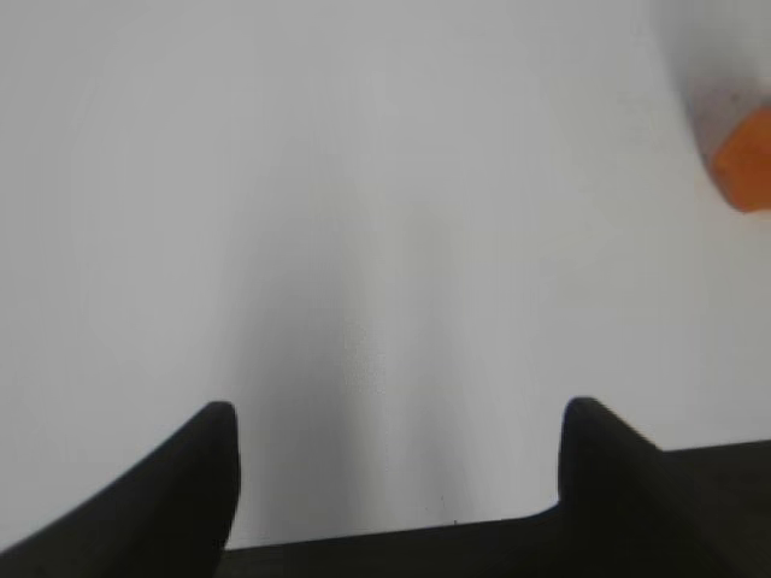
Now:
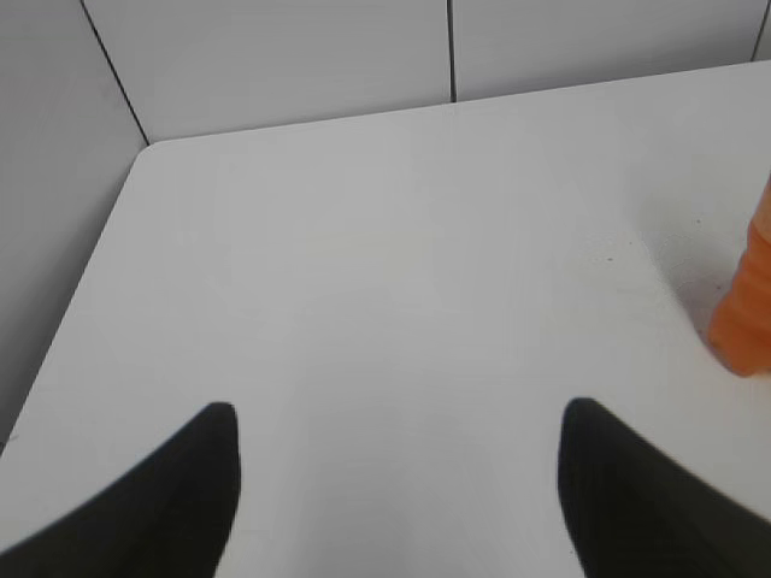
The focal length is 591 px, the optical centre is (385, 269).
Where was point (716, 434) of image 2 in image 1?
[705, 276]
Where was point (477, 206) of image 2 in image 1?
out of view
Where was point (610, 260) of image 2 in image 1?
[611, 61]
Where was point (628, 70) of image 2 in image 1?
out of view
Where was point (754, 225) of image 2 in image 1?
out of view
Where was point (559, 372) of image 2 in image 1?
[541, 205]
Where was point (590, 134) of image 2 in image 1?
out of view
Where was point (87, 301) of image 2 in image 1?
out of view
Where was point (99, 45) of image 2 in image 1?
out of view
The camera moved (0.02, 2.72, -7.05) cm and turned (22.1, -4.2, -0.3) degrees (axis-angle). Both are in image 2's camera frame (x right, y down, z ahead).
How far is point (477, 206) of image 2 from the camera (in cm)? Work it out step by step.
Match in image 1: out of view, so can't triangulate
Depth by eye ≈ 54.6 cm
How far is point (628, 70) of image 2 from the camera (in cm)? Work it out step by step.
Match in image 1: out of view, so can't triangulate
Depth by eye ≈ 68.2 cm
